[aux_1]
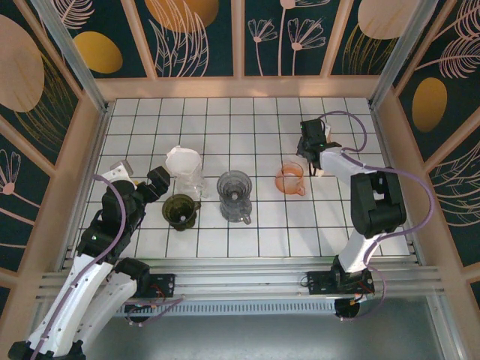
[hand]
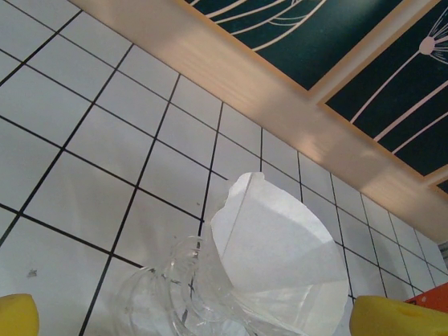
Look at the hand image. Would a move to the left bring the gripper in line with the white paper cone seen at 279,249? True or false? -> False
